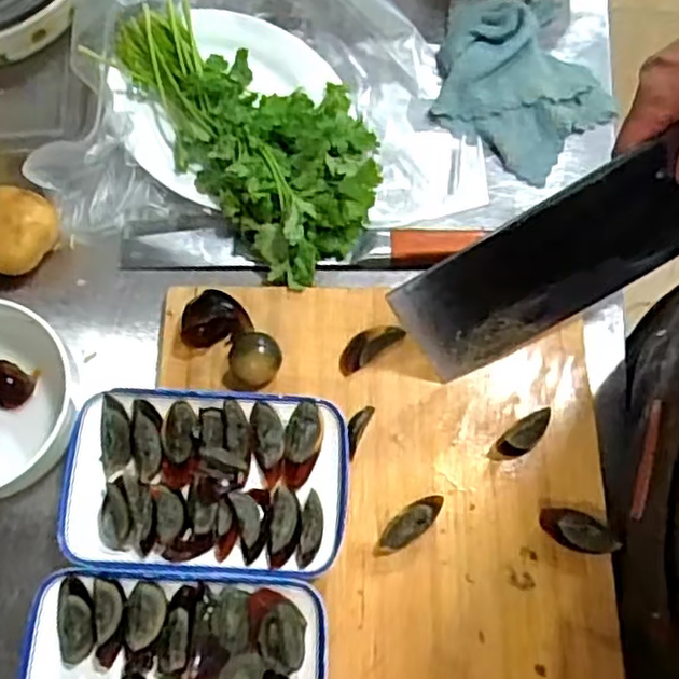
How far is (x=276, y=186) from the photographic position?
58.0 cm

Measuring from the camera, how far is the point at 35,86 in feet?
2.190

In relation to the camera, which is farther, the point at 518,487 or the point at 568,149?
the point at 568,149

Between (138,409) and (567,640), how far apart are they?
328 millimetres

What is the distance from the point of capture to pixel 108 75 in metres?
0.633

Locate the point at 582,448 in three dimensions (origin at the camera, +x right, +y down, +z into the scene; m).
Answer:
(0.173, 0.077, 0.543)

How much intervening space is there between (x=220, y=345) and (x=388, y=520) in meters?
0.174

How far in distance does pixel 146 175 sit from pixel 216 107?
0.080m

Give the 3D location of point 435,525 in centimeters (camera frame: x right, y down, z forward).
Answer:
(6.6, 12.8, 52.8)

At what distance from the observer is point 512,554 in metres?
0.523

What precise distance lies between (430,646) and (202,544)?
16.5 centimetres

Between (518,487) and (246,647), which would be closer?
(246,647)

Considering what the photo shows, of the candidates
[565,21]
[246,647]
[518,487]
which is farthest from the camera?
[565,21]

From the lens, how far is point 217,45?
66.5 centimetres

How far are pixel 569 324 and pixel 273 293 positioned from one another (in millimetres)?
224

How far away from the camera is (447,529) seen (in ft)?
1.730

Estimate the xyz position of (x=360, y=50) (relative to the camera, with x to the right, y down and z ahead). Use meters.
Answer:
(0.019, -0.260, 0.665)

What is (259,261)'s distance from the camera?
0.601 metres

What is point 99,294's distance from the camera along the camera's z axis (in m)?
0.613

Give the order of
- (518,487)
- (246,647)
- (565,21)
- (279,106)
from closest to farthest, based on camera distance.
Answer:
(246,647)
(518,487)
(279,106)
(565,21)

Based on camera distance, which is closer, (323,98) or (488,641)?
(488,641)

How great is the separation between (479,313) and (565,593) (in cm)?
19.6

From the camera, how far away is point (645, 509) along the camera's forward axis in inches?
16.88
